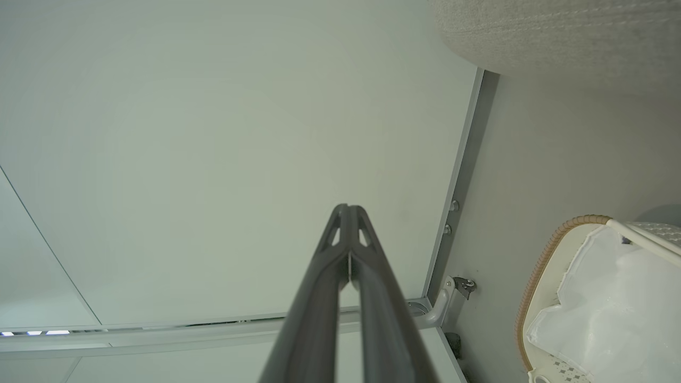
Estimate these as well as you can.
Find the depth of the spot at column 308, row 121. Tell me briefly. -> About 62.3 cm.
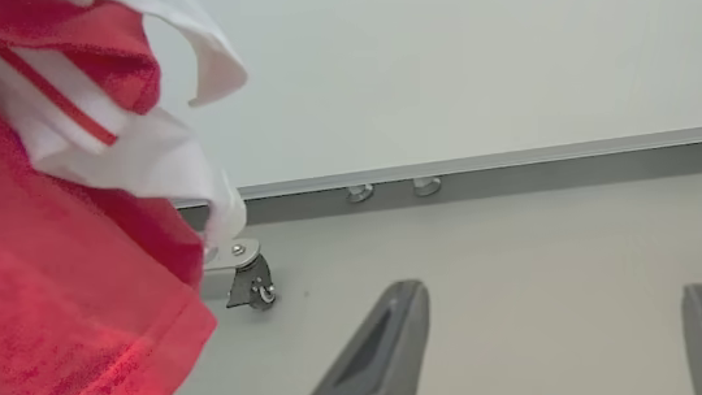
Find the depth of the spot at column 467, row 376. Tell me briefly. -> About 61.5 cm.
